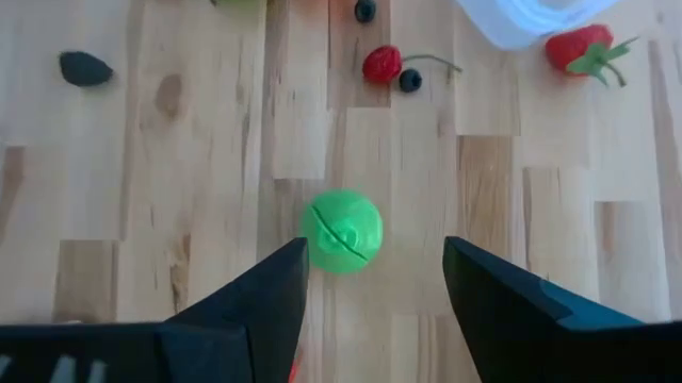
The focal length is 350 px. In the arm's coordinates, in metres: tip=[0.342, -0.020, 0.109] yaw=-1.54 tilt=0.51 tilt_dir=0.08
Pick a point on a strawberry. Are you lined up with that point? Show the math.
Strawberry: at (579, 49)
Going straight down, the gripper lands at: (370, 248)
Gap right in the image: about 0.134 m
Gap up in the image: about 0.126 m
Image right, in the arm's axes = (cos(yaw), sin(yaw)) = (cos(-1.54), sin(-1.54)) = (0.031, -1.000)
Image up, in the arm's axes = (-sin(yaw), cos(yaw)) = (1.000, 0.031)
Move = gap right * image right + gap up * image up = 0.134 * (0.031, -1.000) + 0.126 * (1.000, 0.031) = (0.130, -0.130) m
New position = tip + move = (0.342, -0.020) + (0.130, -0.130) = (0.472, -0.150) m
Length of the move = sqrt(0.130^2 + (-0.130)^2) = 0.184 m
Lined up (within 0.02 m)? 0.184 >= 0.02, so no
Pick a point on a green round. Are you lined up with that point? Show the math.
Green round: at (342, 225)
Going straight down, the gripper lands at: (370, 248)
Gap right in the image: about -0.015 m
Gap up in the image: about 0.011 m
Image right, in the arm's axes = (cos(yaw), sin(yaw)) = (cos(-1.54), sin(-1.54)) = (0.031, -1.000)
Image up, in the arm's axes = (-sin(yaw), cos(yaw)) = (1.000, 0.031)
Move = gap right * image right + gap up * image up = -0.015 * (0.031, -1.000) + 0.011 * (1.000, 0.031) = (0.011, 0.015) m
New position = tip + move = (0.342, -0.020) + (0.011, 0.015) = (0.353, -0.005) m
Length of the move = sqrt(0.011^2 + 0.015^2) = 0.019 m
Lined up (within 0.02 m)? 0.019 < 0.02, so yes
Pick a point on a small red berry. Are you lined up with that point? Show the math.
Small red berry: at (382, 65)
Going straight down, the gripper lands at: (370, 248)
Gap right in the image: about 0.009 m
Gap up in the image: about 0.117 m
Image right, in the arm's axes = (cos(yaw), sin(yaw)) = (cos(-1.54), sin(-1.54)) = (0.031, -1.000)
Image up, in the arm's axes = (-sin(yaw), cos(yaw)) = (1.000, 0.031)
Move = gap right * image right + gap up * image up = 0.009 * (0.031, -1.000) + 0.117 * (1.000, 0.031) = (0.117, -0.005) m
New position = tip + move = (0.342, -0.020) + (0.117, -0.005) = (0.459, -0.025) m
Length of the move = sqrt(0.117^2 + (-0.005)^2) = 0.117 m
Lined up (within 0.02 m)? 0.117 >= 0.02, so no
